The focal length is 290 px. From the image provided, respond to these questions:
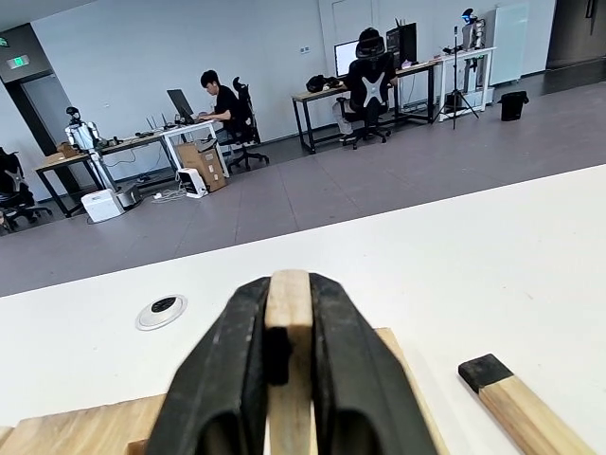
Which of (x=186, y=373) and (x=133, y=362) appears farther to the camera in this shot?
(x=133, y=362)

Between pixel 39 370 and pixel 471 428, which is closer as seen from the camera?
pixel 471 428

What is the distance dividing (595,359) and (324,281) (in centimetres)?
21.8

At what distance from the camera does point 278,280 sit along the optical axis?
0.286ft

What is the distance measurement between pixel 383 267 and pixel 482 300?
9.4cm

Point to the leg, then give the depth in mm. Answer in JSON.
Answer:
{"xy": [287, 312], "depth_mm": 73}

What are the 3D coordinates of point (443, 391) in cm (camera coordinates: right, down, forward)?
(9.6, 9.2, 19.1)

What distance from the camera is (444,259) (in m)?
0.298

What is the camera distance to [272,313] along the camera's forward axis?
0.239 ft

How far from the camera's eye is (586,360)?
18.4cm

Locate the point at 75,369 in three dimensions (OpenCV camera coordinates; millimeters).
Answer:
(-227, 120, 291)

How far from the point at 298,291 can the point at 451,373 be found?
0.570 ft

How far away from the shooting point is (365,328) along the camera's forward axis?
0.222 ft

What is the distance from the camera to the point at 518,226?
0.317 meters

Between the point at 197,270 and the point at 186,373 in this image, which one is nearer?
the point at 186,373

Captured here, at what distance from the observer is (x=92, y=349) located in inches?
12.22

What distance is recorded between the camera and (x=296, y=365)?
7.3cm

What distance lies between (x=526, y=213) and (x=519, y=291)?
0.465ft
